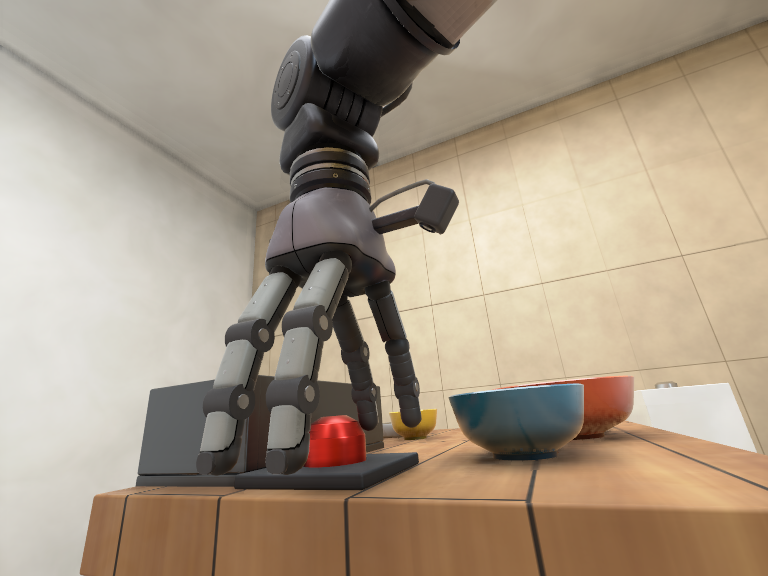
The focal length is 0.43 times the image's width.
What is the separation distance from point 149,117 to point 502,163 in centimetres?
207.2

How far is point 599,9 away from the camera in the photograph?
1.604 m

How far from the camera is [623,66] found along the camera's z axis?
189.1 cm

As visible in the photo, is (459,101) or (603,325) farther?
(459,101)

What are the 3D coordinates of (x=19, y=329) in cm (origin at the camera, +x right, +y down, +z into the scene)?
(-149.4, 17.0, 141.2)

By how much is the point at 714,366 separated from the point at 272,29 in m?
2.411

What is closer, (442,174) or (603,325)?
(603,325)

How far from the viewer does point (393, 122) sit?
2134mm

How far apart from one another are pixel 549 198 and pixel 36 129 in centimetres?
256.9

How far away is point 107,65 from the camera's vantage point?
1.674 meters

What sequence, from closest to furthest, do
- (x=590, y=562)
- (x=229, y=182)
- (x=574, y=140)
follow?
1. (x=590, y=562)
2. (x=574, y=140)
3. (x=229, y=182)

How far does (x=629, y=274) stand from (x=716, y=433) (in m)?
1.002

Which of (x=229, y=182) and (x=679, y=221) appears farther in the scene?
(x=229, y=182)

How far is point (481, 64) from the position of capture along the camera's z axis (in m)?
1.817

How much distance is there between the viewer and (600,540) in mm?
134

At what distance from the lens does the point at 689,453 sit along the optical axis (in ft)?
0.762

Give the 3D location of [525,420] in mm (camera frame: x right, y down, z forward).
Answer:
(100, 94, 244)

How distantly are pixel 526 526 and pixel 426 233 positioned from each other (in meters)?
2.084

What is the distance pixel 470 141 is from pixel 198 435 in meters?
2.337

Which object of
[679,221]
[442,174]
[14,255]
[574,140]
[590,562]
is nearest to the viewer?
[590,562]

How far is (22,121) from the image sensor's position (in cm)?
156.7

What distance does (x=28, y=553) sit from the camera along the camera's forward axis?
1304 mm

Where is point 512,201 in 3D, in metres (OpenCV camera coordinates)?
(0.743, -0.500, 1.994)
